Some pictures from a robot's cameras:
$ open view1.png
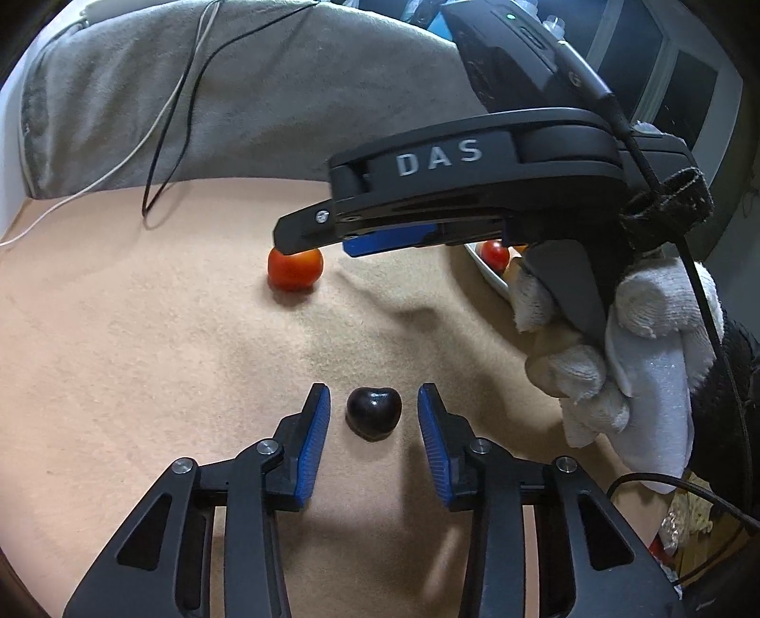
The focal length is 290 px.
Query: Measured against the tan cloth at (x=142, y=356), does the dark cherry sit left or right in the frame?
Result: right
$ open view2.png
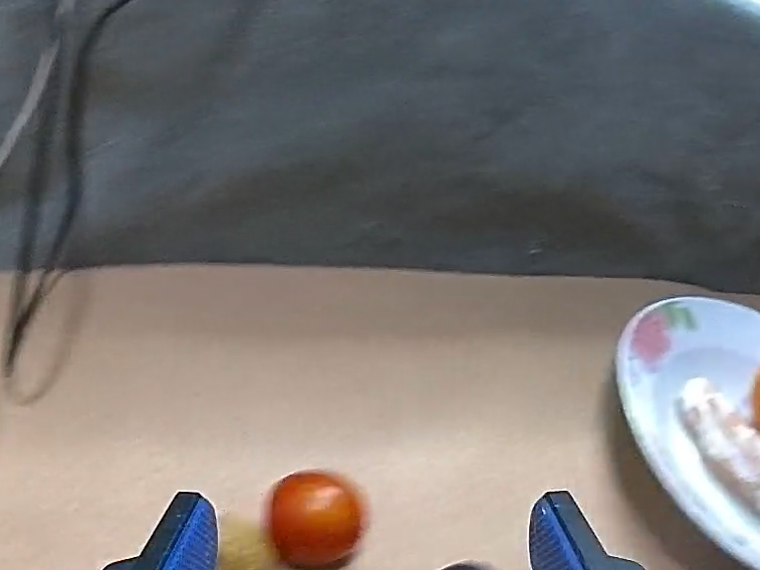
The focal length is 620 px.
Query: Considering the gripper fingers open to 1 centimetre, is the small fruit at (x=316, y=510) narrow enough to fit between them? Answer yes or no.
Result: no
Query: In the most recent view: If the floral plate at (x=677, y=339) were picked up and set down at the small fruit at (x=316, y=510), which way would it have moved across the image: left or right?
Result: left
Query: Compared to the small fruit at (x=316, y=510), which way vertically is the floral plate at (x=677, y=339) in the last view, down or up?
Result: up
